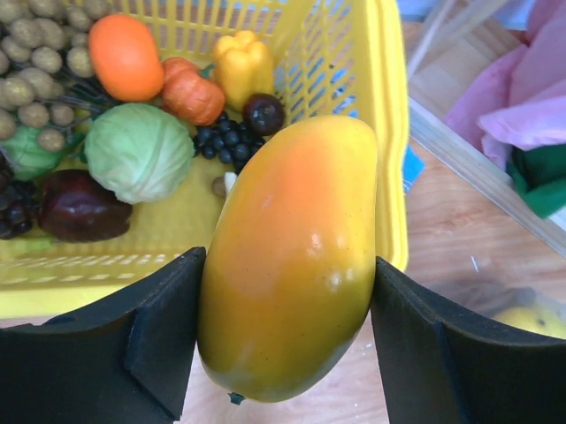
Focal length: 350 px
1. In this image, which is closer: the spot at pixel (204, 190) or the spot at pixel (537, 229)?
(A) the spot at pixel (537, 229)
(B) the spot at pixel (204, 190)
B
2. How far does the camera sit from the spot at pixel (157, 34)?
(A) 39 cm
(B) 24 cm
A
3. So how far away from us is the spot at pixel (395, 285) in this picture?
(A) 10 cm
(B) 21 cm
A
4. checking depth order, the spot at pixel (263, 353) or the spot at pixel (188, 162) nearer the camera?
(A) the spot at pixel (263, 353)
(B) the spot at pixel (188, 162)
A
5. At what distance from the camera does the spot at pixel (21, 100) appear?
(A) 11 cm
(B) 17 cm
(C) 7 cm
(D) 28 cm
D
